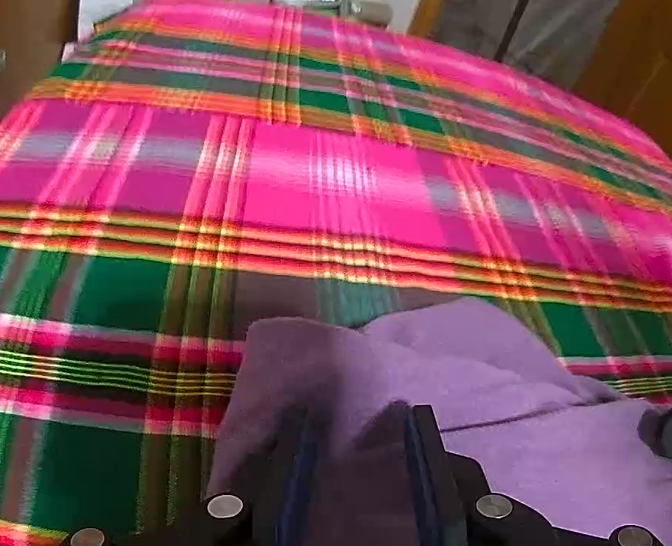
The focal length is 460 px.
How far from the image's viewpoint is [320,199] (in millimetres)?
242

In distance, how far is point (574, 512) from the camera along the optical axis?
128mm

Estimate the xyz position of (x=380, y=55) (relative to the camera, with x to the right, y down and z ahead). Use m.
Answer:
(0.044, -0.229, 0.444)

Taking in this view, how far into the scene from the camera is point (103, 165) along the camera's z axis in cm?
22.0

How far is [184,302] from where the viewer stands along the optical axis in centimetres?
17.6

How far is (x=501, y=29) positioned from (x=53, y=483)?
6.067 ft

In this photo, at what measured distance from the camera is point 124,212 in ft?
0.66

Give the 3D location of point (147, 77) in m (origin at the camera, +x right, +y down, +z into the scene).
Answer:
(-0.138, -0.143, 0.296)

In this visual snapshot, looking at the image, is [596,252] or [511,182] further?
[511,182]

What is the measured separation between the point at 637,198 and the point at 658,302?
0.567 feet

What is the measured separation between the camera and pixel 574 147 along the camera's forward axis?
42.6cm

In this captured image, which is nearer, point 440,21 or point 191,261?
point 191,261

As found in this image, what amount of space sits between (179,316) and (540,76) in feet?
6.32

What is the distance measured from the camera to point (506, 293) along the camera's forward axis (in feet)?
0.75

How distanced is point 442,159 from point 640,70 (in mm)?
1529

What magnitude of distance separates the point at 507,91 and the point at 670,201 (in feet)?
0.76

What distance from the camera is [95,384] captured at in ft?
0.47

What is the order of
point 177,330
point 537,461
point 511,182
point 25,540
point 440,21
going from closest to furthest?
point 25,540
point 537,461
point 177,330
point 511,182
point 440,21

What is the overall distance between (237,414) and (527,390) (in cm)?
9.8

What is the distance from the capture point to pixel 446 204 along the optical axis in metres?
0.27

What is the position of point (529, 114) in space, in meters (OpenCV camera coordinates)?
(0.205, -0.173, 0.447)

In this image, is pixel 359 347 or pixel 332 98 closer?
pixel 359 347

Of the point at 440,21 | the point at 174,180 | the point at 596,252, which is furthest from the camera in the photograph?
the point at 440,21
